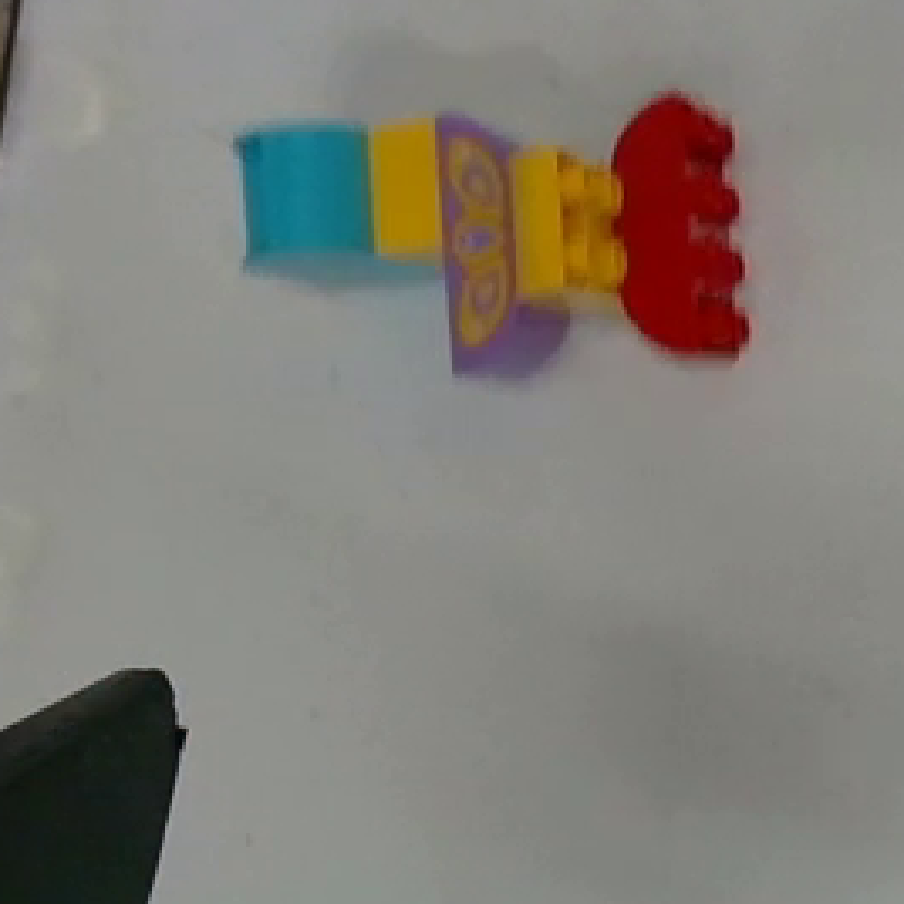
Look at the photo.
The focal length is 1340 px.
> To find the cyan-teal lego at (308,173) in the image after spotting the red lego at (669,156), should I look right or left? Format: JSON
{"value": "left"}
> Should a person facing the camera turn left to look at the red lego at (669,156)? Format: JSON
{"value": "yes"}
